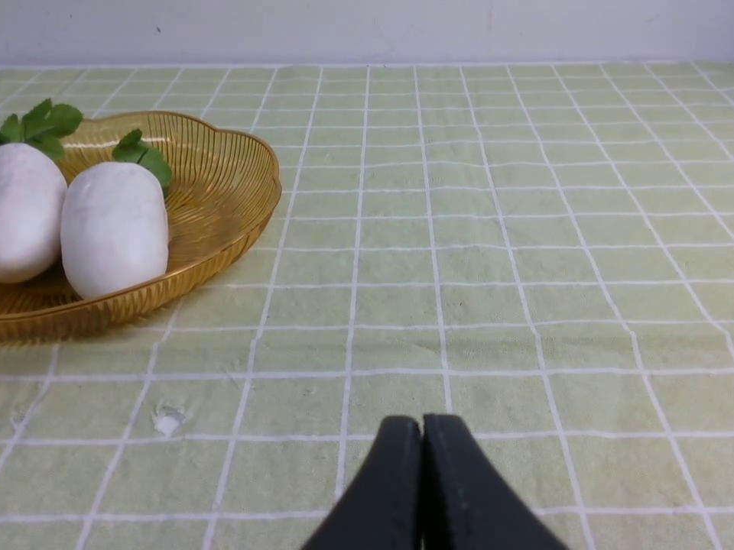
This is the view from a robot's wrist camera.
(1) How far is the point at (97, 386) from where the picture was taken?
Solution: 343 millimeters.
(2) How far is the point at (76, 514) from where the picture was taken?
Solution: 283 millimeters.
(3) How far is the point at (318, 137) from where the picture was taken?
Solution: 591 millimeters.
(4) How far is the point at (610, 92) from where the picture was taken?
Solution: 663 millimeters.
